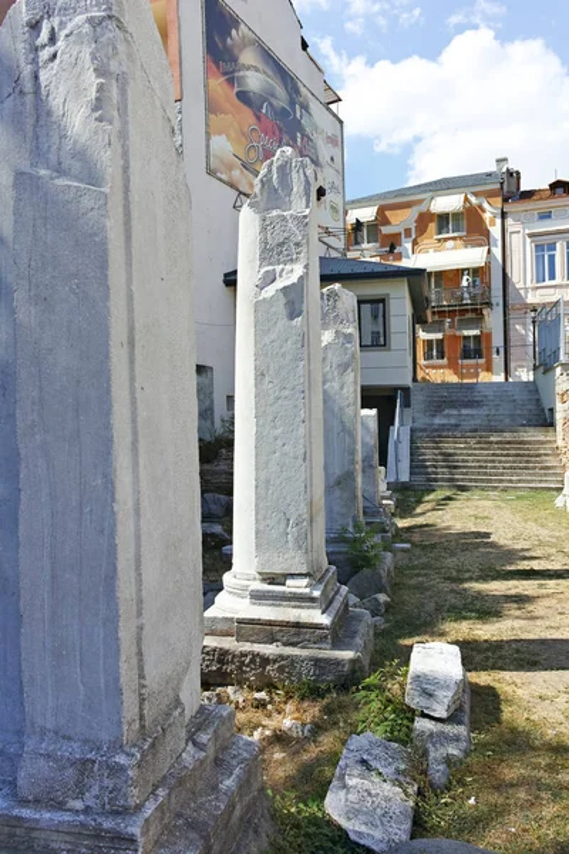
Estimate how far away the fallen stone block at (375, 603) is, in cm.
573.2
